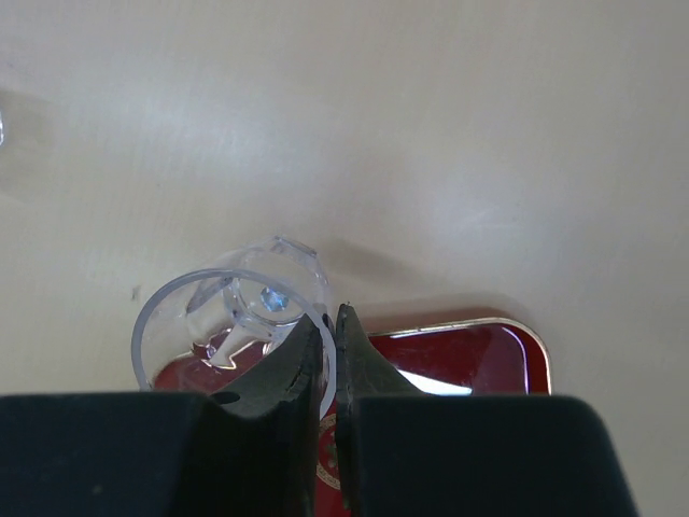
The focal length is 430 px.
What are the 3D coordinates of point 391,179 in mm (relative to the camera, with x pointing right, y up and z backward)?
(25, 46, -241)

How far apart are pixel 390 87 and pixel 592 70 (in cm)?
10.6

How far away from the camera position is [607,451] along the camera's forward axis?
32 mm

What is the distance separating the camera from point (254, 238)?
0.254 meters

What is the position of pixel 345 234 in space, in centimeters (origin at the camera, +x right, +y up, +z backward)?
(-0.1, 1.6, -24.8)

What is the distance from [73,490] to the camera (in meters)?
0.030

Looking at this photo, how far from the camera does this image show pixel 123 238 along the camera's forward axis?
0.866 feet

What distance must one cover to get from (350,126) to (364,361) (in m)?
0.175

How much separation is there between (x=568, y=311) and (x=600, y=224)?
51 mm

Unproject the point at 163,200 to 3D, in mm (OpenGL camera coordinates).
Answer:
(-112, 37, -257)

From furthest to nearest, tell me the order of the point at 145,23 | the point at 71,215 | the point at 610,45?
the point at 71,215 > the point at 145,23 > the point at 610,45

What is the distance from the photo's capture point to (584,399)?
24.7 centimetres

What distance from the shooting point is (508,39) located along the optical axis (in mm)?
223

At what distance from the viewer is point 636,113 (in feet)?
0.728

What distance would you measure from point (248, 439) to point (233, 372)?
7.52 inches

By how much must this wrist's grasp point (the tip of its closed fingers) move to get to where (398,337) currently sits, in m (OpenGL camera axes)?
(0.036, -0.025, -0.101)

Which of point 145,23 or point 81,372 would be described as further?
point 81,372

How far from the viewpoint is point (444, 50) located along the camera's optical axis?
0.747 ft

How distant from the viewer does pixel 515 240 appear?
0.238 metres

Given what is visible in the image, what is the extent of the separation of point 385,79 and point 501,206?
9.5cm

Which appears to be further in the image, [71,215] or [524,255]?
[71,215]

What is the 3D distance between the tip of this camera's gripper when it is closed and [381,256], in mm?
104

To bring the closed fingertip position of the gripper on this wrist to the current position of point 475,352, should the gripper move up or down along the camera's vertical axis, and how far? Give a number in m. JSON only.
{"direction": "down", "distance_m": 0.033}

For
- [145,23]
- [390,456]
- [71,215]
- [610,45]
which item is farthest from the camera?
[71,215]

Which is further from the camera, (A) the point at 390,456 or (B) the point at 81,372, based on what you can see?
(B) the point at 81,372

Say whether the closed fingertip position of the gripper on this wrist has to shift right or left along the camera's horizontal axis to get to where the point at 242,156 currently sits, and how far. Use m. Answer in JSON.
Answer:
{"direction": "left", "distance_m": 0.055}

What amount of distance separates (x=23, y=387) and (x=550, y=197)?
35.9 centimetres
